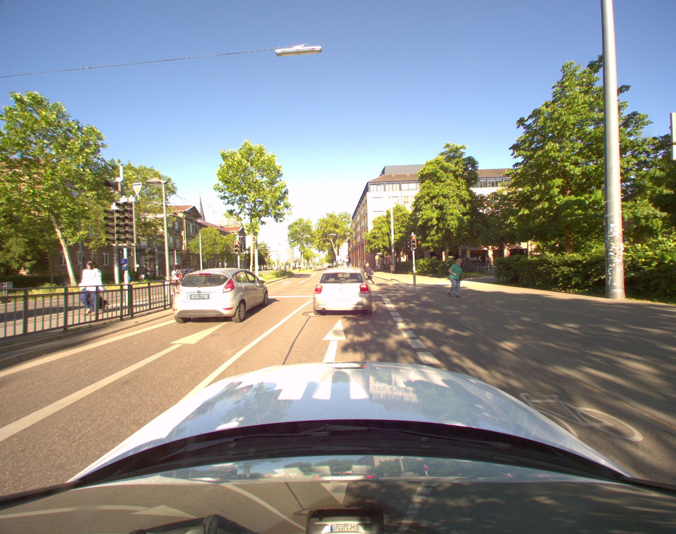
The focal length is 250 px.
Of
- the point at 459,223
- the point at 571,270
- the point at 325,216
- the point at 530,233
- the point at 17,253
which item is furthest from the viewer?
the point at 325,216

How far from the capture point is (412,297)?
1106cm

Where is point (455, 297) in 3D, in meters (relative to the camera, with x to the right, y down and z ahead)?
(4.68, 1.30, 10.48)

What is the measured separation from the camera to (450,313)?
742cm

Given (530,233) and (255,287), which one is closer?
(255,287)

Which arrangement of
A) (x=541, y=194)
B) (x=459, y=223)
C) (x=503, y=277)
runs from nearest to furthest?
(x=541, y=194) < (x=503, y=277) < (x=459, y=223)

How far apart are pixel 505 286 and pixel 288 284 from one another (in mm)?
14671

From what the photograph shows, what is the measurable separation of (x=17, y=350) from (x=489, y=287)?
15.9 m

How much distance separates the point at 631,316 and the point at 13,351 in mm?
12448

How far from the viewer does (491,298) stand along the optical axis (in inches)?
382

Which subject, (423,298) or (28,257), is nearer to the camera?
(423,298)

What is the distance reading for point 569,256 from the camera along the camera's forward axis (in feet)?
35.2

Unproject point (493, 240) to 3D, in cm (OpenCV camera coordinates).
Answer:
(1852, -310, 3116)

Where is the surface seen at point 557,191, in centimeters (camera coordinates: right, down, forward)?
(1001, -341, 1179)

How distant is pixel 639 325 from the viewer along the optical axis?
205 inches

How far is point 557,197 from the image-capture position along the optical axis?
427 inches

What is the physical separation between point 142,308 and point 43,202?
48.0 ft

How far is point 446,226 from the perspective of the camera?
21.7 meters

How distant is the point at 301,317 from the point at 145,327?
387cm

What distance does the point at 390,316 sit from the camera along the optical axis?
714cm

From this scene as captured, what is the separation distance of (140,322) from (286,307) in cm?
401

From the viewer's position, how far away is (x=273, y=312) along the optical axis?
808cm

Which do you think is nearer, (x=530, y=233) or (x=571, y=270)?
(x=571, y=270)
